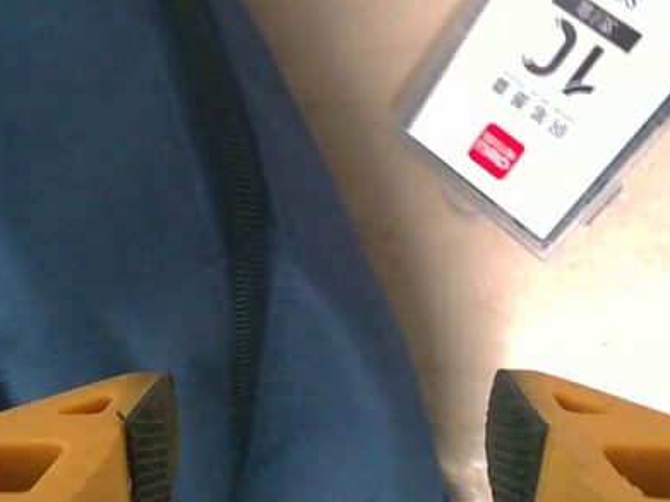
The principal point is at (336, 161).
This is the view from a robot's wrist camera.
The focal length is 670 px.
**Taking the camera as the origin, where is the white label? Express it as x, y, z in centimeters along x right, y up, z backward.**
(5.9, 2.8, -16.3)

